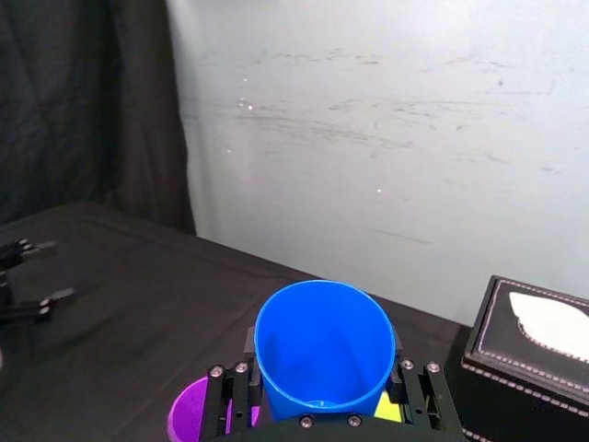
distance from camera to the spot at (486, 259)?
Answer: 649 millimetres.
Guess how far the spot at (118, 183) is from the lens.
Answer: 876 millimetres.
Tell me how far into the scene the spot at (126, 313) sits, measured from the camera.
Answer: 480 millimetres.
